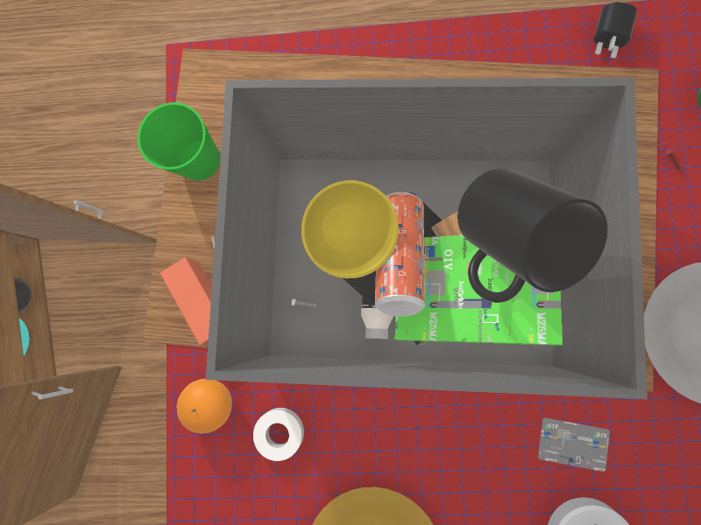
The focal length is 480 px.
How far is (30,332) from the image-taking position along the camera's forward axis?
1649mm

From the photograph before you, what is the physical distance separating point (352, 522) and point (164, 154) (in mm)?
565

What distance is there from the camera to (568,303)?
59.2 centimetres

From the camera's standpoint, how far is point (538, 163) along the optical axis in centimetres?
67.5

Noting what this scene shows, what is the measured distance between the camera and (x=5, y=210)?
3.938ft

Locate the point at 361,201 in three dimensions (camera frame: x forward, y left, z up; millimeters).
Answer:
(517, -12, 66)

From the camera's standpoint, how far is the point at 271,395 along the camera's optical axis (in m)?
0.67

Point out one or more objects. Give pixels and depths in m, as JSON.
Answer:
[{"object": "card", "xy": [574, 444], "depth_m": 0.631}, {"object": "mug", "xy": [512, 222], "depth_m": 0.411}, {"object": "can", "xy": [404, 261], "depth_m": 0.504}]

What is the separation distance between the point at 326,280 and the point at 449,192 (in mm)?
214

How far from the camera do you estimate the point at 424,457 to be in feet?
2.11

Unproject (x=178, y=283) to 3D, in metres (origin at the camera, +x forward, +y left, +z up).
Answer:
(0.646, 0.231, -0.028)

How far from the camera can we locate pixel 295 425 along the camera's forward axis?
64.3cm

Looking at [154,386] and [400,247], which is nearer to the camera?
[400,247]

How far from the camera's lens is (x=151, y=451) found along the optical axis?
1581 millimetres

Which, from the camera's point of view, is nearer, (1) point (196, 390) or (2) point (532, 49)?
(1) point (196, 390)

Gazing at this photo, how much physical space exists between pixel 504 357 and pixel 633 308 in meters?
0.23

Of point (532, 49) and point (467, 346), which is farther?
point (532, 49)

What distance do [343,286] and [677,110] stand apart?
0.53m
